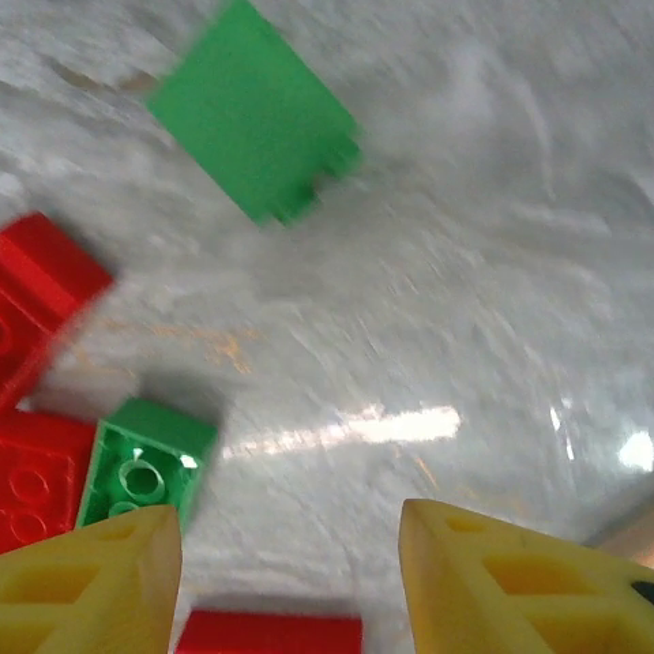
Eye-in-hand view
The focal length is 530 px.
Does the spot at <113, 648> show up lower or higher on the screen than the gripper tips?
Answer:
lower
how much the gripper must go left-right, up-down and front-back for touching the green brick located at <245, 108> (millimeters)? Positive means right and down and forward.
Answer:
[-9, -66, 55]
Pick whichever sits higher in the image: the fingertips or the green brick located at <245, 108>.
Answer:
the green brick located at <245, 108>
